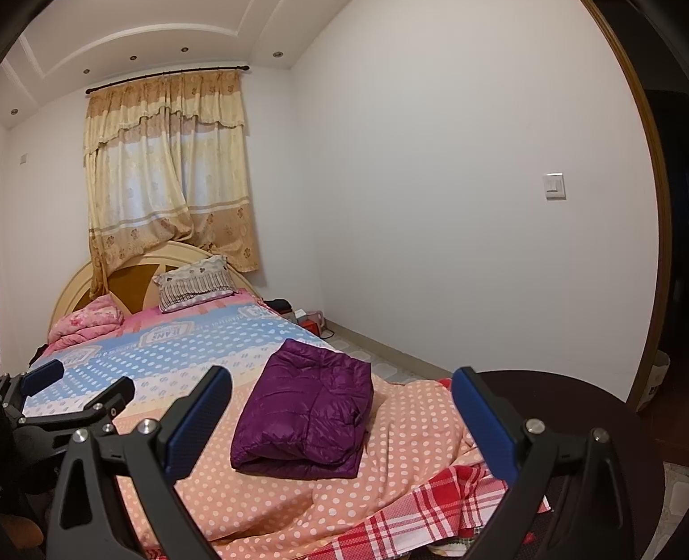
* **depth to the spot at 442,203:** 122 centimetres
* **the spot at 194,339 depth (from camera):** 104 centimetres
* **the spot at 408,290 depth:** 154 centimetres
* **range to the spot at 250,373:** 75 centimetres
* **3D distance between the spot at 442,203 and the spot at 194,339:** 128 centimetres
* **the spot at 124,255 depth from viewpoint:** 145 centimetres
